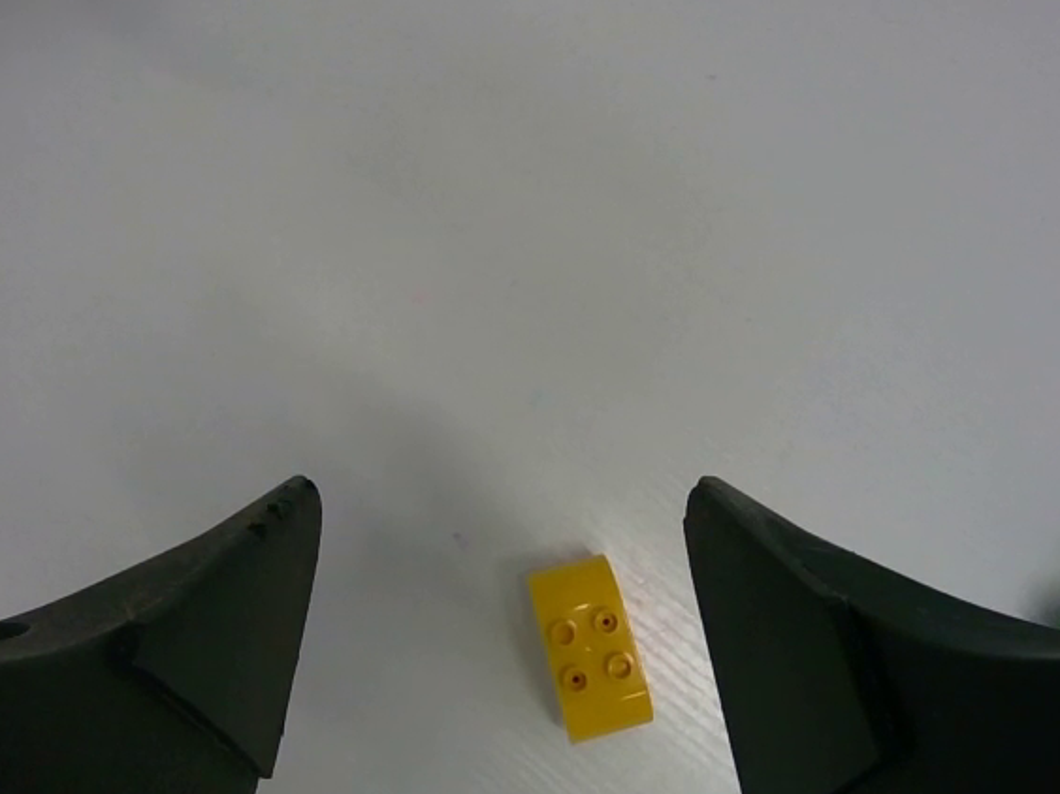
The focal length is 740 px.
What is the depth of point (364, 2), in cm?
37.7
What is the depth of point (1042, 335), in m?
0.33
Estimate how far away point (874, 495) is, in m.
0.31
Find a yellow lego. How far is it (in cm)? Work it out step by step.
Location: (575, 599)
Edges: (568, 566), (613, 731)
Size in the image = √((613 − 568)² + (731 − 566)²) = 171 px
Actual size ≈ 5.9 cm
Distance = focal length × actual size ÷ size in the image = 740 × 5.9 ÷ 171 = 25.5 cm
